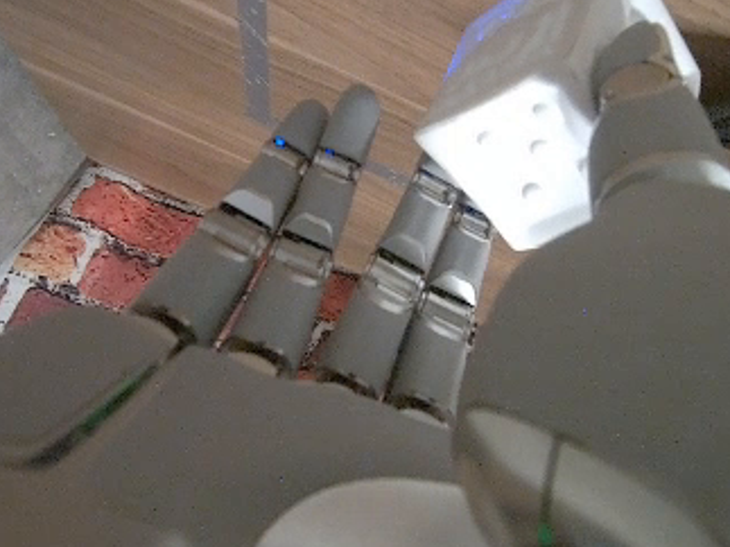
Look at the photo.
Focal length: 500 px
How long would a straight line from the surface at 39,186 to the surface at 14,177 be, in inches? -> Around 1.6 in.
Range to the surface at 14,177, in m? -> 0.518 m or so.
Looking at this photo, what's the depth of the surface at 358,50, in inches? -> 11.4 in from the camera.
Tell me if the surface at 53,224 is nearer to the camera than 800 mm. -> yes
